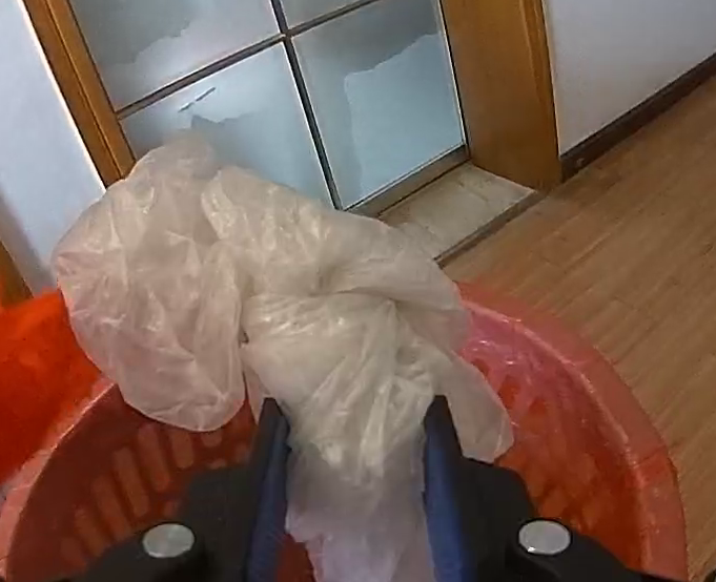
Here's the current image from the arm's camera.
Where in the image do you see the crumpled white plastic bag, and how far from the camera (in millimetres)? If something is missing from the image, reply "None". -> column 256, row 302, 125 millimeters
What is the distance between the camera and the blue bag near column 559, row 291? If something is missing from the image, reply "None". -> None
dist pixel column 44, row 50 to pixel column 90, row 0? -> approximately 350 millimeters
